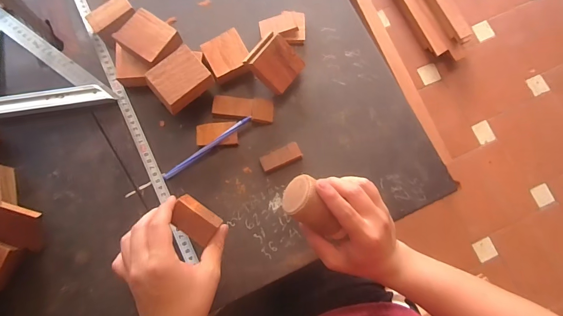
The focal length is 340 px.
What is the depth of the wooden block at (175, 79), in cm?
43.7
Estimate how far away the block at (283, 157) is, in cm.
45.5
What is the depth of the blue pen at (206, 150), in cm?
45.6
